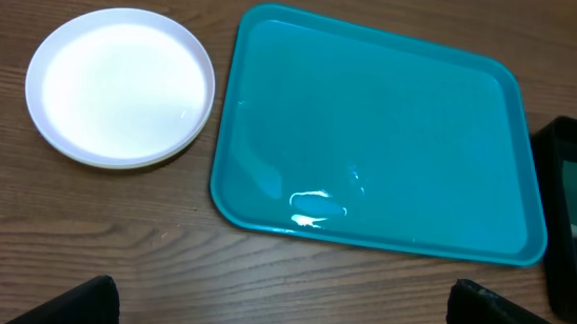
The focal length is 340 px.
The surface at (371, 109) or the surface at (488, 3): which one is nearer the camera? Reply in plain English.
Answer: The surface at (371, 109) is in front.
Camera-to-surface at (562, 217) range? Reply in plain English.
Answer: Approximately 0.415 metres.
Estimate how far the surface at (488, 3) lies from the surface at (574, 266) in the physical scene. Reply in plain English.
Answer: About 0.438 metres, straight-line.
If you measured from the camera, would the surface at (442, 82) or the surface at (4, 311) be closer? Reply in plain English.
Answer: It's the surface at (4, 311).
